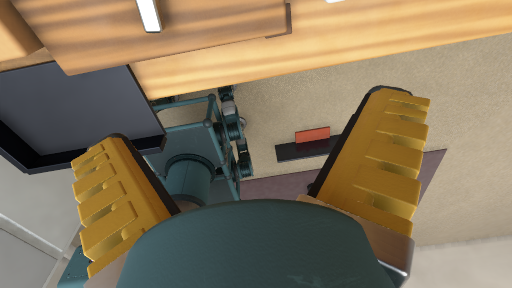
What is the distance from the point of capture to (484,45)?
1.160 m

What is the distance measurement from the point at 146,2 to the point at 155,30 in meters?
0.028

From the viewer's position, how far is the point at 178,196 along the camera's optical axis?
72.7 centimetres

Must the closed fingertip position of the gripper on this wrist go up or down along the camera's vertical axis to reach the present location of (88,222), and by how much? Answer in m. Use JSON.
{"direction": "down", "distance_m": 0.030}

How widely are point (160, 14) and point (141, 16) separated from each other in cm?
2.1

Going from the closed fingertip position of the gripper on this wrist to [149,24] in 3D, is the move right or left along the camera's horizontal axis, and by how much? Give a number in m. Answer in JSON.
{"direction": "left", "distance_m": 0.117}

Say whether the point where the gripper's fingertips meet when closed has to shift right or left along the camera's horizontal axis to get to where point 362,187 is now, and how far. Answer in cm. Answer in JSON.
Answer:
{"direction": "right", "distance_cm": 3.4}

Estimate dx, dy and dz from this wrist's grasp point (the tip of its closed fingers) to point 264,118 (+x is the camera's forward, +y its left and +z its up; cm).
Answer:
(125.7, -5.5, 14.8)

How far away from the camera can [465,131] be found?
5.052 feet

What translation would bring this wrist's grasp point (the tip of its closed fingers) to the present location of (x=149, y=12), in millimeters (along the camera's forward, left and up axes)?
(137, 113, 141)

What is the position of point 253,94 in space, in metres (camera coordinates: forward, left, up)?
(1.265, 0.014, 0.272)

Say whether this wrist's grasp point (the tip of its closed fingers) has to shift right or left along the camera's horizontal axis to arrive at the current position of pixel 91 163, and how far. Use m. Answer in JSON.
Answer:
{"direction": "left", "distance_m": 0.063}

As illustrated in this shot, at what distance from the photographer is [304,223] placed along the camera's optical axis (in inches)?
1.73

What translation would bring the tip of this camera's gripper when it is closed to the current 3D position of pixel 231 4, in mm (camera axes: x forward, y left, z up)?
(155, 25, 161)

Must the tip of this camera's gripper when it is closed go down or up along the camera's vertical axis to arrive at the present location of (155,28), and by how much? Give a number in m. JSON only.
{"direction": "up", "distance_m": 0.129}

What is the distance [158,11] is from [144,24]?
0.022m

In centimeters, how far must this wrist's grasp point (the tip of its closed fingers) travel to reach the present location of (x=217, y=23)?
22.6

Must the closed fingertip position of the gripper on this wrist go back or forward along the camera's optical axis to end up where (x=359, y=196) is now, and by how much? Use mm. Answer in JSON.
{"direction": "back", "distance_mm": 56}

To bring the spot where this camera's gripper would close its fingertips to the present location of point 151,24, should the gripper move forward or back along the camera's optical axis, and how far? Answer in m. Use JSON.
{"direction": "forward", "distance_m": 0.145}

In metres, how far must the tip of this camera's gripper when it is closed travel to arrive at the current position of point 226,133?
0.774
